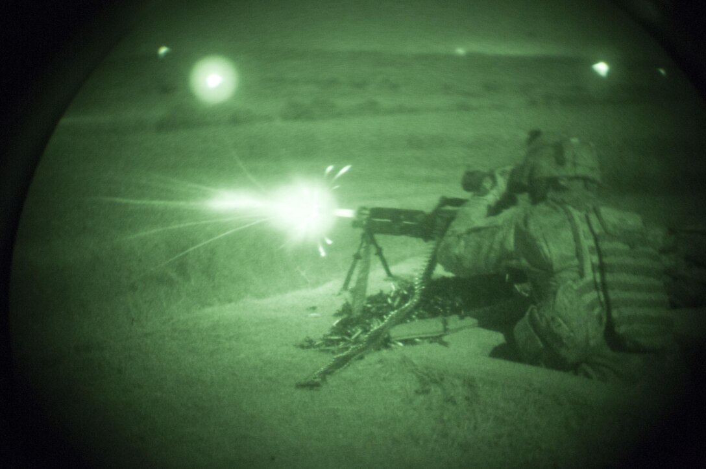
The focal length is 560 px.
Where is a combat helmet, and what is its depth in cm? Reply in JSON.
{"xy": [558, 159], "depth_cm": 199.6}
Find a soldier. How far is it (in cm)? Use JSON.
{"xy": [569, 264], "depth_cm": 192.3}
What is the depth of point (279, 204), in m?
2.01
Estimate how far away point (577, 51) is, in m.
2.08
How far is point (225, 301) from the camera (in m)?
2.02
